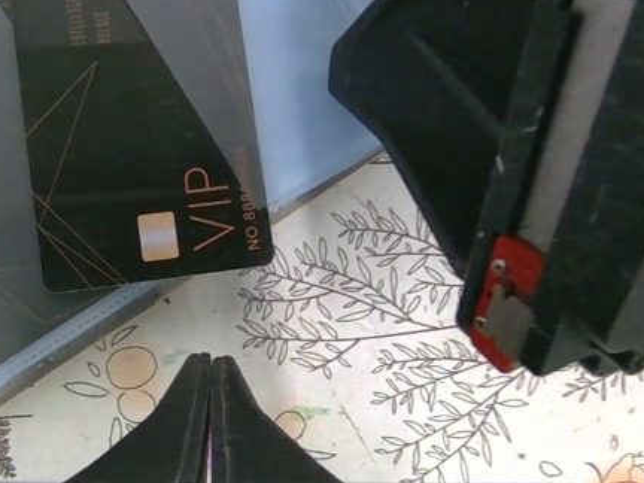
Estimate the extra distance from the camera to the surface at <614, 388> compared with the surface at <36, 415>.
2.7 cm
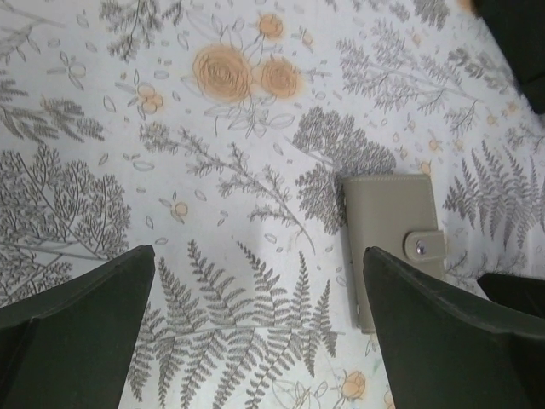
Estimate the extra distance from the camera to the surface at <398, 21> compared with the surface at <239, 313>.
10.2 cm
